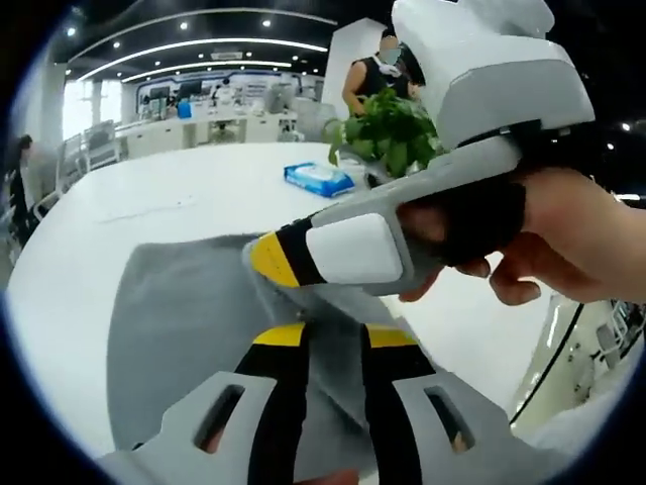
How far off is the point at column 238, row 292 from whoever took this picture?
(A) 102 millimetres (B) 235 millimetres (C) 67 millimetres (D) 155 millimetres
(B) 235 millimetres
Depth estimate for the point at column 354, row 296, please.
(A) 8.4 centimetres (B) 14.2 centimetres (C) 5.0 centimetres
(B) 14.2 centimetres
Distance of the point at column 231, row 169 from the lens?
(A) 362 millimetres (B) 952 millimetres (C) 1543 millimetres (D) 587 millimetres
(D) 587 millimetres
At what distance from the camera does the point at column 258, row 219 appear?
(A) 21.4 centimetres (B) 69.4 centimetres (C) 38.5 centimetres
(C) 38.5 centimetres
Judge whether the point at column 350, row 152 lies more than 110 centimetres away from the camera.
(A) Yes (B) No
(B) No
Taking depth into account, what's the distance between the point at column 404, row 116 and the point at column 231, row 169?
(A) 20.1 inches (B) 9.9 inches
(A) 20.1 inches
